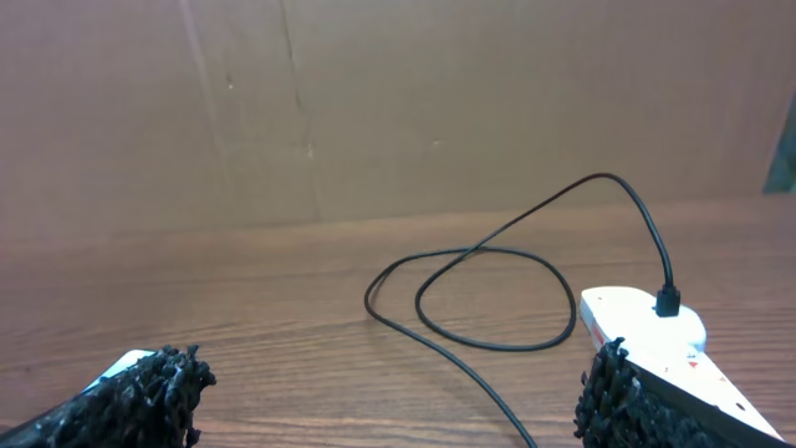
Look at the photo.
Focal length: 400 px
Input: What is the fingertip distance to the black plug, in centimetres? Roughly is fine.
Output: 28 centimeters
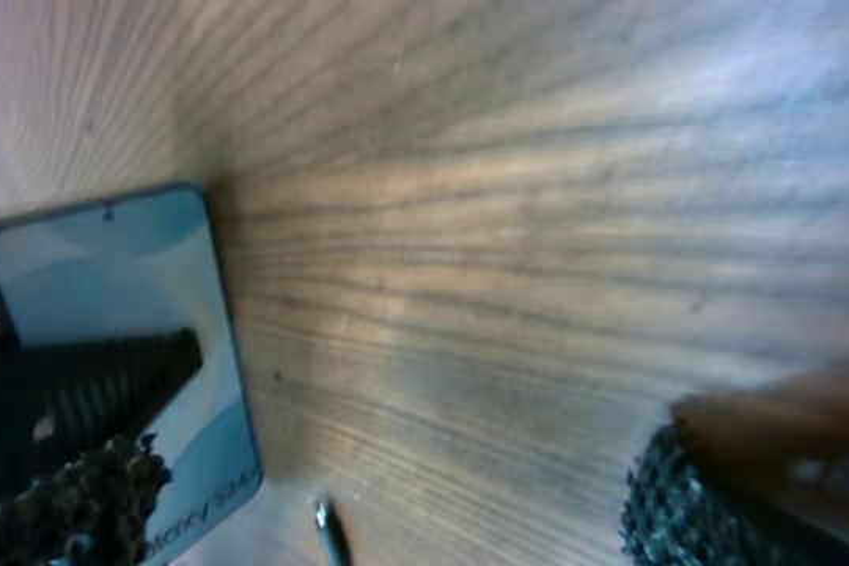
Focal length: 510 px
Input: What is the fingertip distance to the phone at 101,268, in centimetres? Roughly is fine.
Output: 13 centimeters
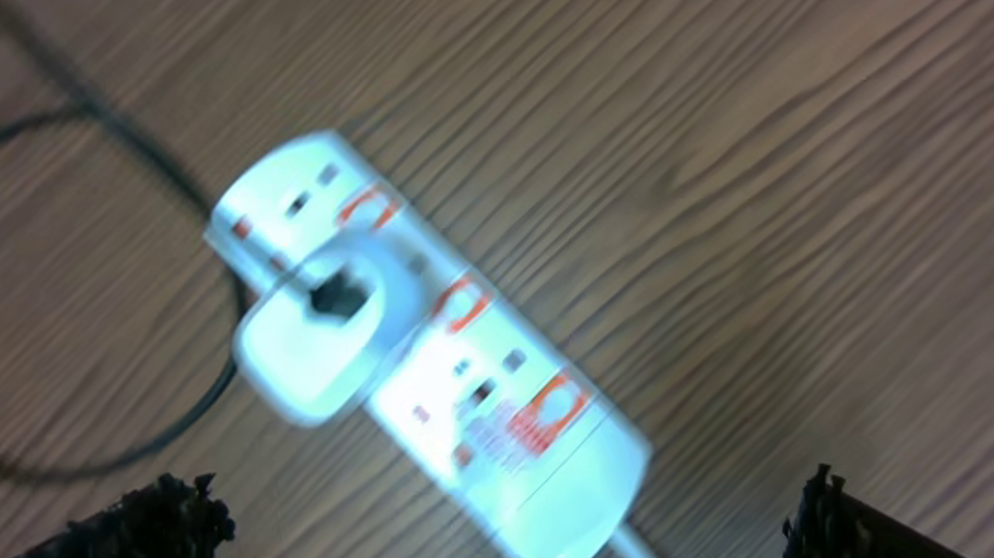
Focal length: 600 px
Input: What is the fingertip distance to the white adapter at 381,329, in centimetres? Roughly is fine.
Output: 12 centimeters
